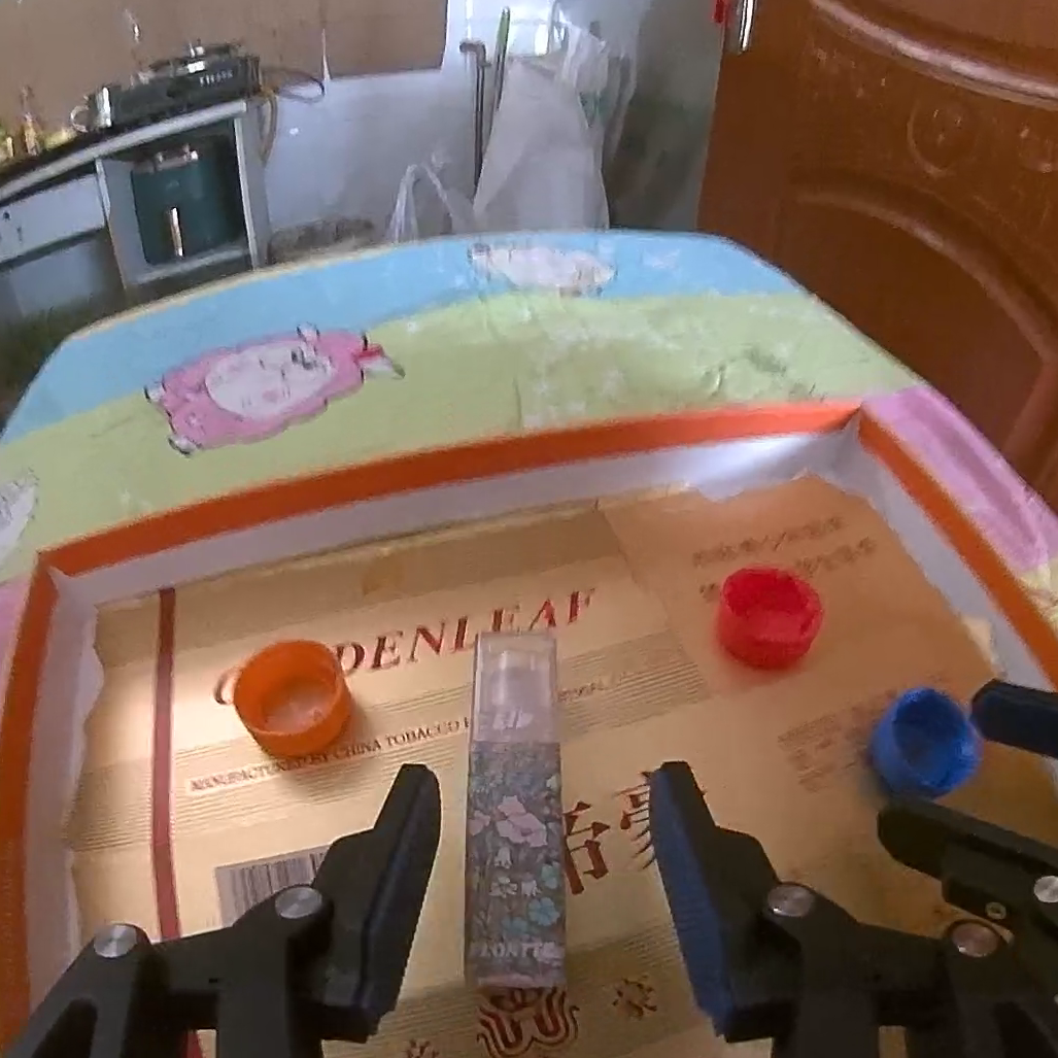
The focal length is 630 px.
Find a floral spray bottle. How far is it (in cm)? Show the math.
Location: (515, 815)
Edges: (466, 812), (562, 812)
Apparent size = 562 − 466 = 96 px
Real size ≈ 2.0 cm
Distance = focal length × real size ÷ apparent size = 630 × 2.0 ÷ 96 = 13.1 cm
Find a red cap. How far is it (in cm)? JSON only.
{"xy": [770, 616], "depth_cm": 17.8}
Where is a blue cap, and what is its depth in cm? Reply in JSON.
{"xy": [924, 743], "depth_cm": 15.2}
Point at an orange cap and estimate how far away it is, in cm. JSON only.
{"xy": [296, 683], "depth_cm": 15.9}
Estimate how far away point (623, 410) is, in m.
0.260
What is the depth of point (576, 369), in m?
0.281
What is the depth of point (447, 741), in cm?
15.5
